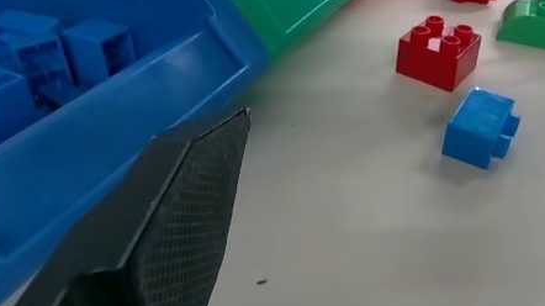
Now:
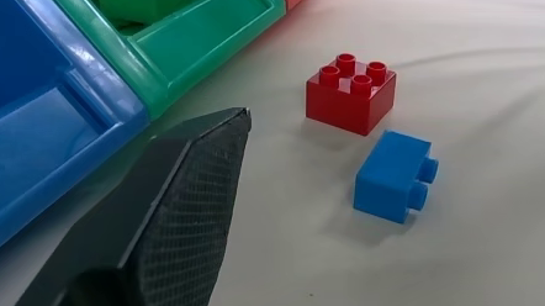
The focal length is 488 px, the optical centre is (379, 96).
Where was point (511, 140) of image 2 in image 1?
out of view
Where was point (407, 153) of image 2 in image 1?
[492, 108]
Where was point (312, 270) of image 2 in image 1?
[408, 201]
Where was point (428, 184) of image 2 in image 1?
[510, 137]
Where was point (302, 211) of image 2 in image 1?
[397, 152]
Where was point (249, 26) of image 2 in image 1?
out of view
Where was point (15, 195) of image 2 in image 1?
[180, 115]
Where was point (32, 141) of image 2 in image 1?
[189, 73]
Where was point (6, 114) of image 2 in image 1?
[171, 49]
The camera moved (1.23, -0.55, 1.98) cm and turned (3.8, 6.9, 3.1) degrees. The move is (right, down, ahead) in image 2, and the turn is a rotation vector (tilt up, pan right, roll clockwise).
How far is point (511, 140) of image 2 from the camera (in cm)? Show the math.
Same point in image 1: out of view, so can't triangulate
Estimated depth ≈ 21.8 cm
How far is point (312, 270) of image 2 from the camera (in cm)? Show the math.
Same point in image 1: (408, 201)
Lens distortion: small
Corrected for the turn = (408, 201) rotated by (-3.8, -6.9, -3.1) degrees = (356, 235)
Shift in x = 356 − 312 = 44 px
Pixels from centre = 356 − 379 = -23 px
Depth = (focal length × move right − pixels from centre × move ahead) ÷ shift = (488 × 1.23 − (-23) × 1.98) ÷ 44 = (600.24 − (-45.54)) ÷ 44 = 645.78 ÷ 44 = 14.7 cm
